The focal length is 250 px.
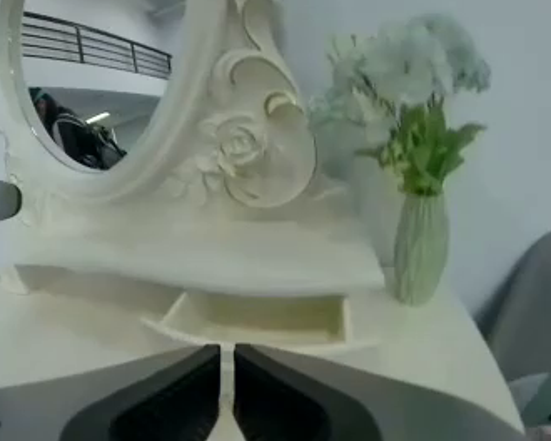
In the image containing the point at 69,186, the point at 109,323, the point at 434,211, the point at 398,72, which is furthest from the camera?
the point at 69,186

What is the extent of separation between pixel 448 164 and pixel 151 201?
1.167 ft

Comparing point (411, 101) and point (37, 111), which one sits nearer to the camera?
point (411, 101)

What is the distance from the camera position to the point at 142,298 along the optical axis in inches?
12.86

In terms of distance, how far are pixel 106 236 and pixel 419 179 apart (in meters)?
0.420

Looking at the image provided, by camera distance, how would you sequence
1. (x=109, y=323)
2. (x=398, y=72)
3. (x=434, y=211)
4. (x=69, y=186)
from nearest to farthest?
(x=398, y=72) → (x=434, y=211) → (x=109, y=323) → (x=69, y=186)

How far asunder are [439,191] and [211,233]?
251 mm

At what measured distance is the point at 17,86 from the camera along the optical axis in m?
0.296

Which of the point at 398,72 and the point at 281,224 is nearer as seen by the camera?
the point at 398,72

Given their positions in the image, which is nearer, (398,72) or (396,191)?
(398,72)

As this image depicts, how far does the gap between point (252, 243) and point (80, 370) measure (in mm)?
252

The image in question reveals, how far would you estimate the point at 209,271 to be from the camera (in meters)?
0.225

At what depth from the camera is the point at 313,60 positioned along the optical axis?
258 millimetres

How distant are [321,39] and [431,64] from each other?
0.169m

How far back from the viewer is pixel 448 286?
0.293m

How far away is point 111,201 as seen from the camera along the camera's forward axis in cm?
34.1

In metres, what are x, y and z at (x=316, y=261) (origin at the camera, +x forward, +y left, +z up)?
(0.221, -0.036, -0.035)

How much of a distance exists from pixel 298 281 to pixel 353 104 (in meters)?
0.142

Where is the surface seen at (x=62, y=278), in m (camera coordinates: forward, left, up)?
(0.370, 0.402, -0.116)

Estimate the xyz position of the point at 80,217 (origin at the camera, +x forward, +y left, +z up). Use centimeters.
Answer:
(36.9, 34.7, 0.4)

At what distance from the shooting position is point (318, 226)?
29.9 cm

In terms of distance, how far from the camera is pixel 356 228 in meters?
0.284

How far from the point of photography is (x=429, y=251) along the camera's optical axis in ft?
0.810
